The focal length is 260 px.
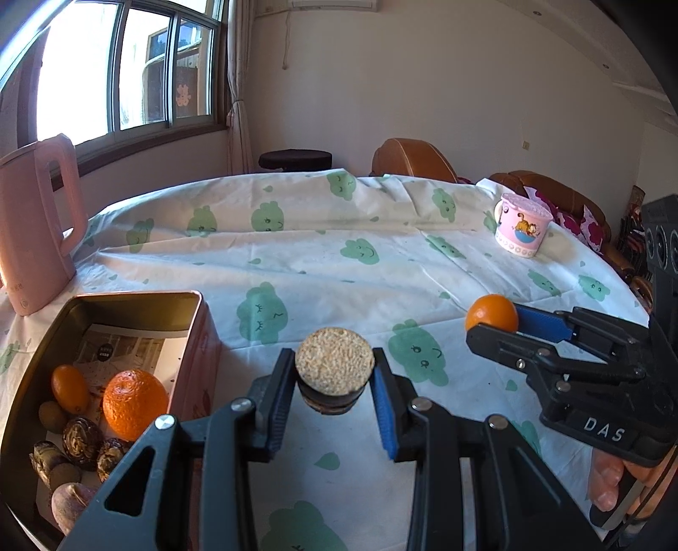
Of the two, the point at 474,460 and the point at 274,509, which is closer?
the point at 474,460

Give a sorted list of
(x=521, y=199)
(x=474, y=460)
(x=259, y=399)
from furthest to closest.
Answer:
(x=521, y=199)
(x=259, y=399)
(x=474, y=460)

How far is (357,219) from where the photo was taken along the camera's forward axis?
0.353 meters

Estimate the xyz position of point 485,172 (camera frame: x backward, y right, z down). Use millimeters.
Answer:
(-2094, 1564, -1194)

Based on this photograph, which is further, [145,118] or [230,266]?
[145,118]

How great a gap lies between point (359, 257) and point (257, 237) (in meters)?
0.129

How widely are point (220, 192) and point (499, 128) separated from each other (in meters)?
2.748

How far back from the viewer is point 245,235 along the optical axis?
30.8 cm

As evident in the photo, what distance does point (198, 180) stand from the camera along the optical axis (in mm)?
1586

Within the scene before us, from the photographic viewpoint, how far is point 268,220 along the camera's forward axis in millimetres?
330

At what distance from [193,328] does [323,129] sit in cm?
242.7

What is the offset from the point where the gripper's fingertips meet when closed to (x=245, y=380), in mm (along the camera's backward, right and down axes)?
(-30, -58, 26)

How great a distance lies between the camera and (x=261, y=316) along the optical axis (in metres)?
0.209

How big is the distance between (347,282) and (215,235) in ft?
0.588

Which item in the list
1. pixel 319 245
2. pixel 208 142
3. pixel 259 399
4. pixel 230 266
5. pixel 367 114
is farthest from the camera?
pixel 367 114

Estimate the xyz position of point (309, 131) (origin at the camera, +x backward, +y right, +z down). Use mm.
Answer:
(-2062, -199, -1461)

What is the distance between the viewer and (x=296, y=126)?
6.686 feet

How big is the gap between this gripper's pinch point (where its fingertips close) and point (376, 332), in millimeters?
82

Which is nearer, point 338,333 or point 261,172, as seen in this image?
point 338,333

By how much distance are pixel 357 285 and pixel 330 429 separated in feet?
0.474

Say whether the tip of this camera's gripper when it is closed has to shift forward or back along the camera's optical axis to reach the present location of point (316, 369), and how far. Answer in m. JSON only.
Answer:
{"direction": "back", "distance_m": 0.030}

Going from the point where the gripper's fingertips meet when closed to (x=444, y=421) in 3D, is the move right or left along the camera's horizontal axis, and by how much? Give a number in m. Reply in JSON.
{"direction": "right", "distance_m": 0.035}

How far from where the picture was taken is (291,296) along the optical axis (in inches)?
9.11

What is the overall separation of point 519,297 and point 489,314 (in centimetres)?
18.1

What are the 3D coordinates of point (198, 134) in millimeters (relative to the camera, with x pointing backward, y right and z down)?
(-1440, -955, -1122)

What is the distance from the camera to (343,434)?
135 millimetres

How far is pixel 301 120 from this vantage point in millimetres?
1996
